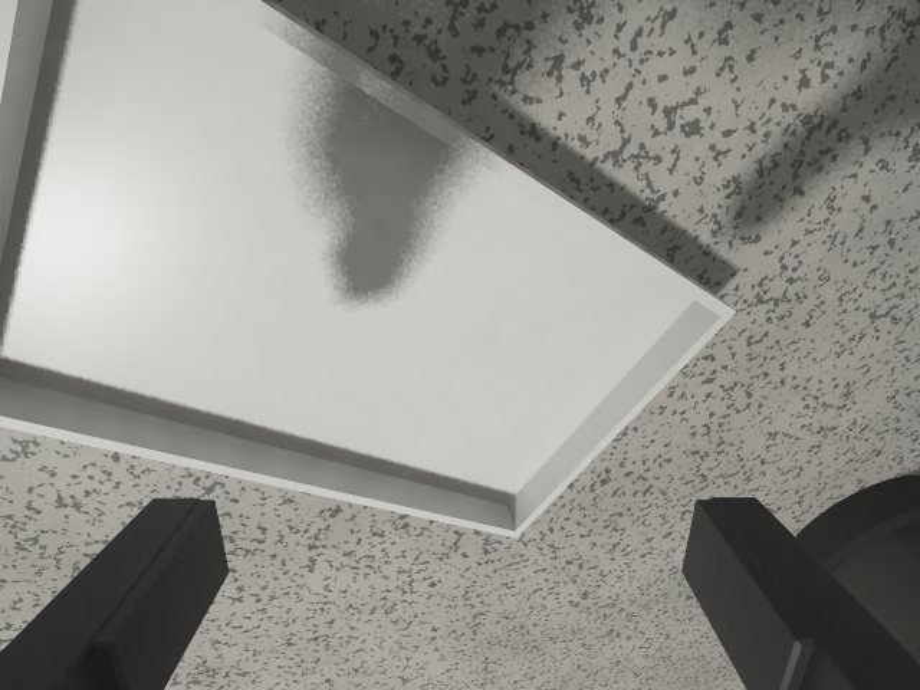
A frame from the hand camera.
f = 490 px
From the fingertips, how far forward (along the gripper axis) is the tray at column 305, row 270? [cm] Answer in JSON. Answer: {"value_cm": 5.0}
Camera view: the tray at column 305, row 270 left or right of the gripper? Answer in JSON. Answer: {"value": "left"}
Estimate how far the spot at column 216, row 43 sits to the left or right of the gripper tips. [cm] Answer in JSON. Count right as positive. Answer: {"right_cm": -4.4}
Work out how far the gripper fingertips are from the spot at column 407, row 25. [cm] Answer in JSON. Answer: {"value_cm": 9.8}
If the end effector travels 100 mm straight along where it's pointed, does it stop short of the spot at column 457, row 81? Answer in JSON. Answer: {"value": false}
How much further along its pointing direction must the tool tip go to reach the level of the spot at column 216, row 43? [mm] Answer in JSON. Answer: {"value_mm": 36}
